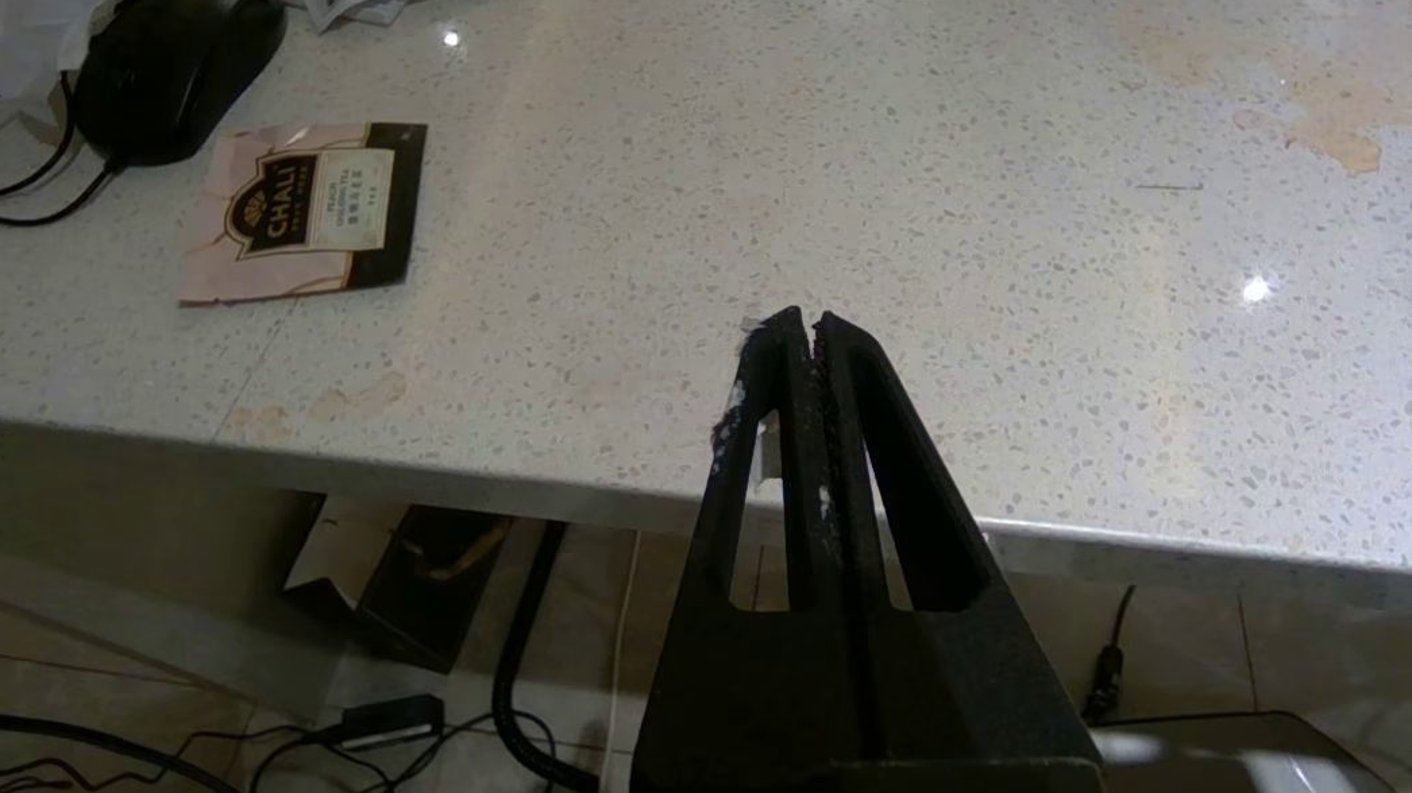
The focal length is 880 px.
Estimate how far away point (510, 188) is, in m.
0.379
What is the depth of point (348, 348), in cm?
34.8
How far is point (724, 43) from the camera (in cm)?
41.6
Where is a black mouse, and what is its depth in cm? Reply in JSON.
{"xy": [184, 47], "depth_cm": 41.1}
